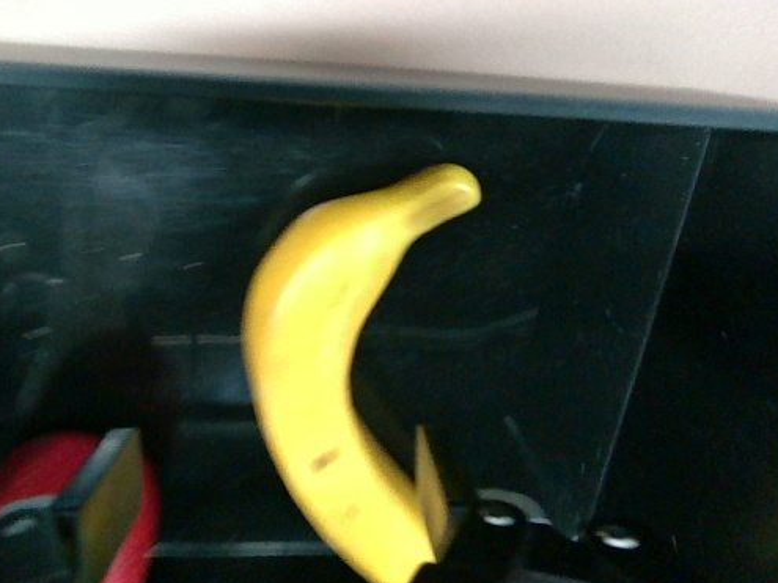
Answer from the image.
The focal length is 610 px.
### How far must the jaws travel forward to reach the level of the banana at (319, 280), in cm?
3.4 cm

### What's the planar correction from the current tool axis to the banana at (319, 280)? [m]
right by 0.010 m and up by 0.040 m

